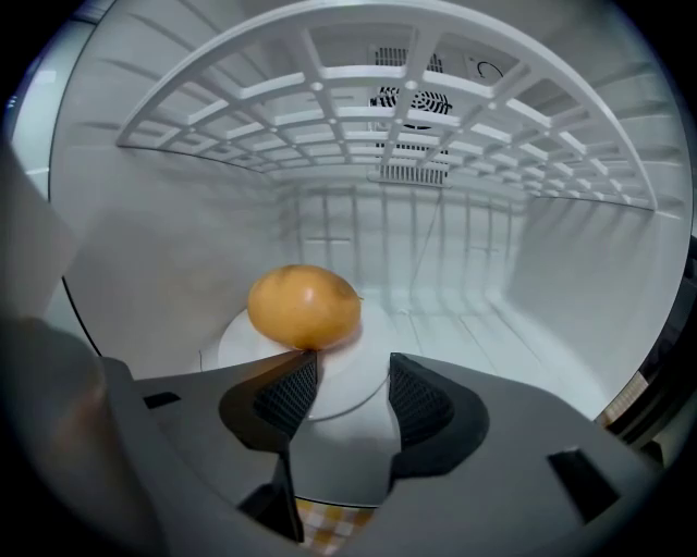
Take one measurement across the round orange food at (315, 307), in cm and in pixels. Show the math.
True size ≈ 7.8 cm
Edges: (247, 307), (361, 307)
Apparent size = 361 - 247 = 114 px
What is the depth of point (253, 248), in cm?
16.7
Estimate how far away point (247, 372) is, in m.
0.063
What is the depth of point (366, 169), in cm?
17.6
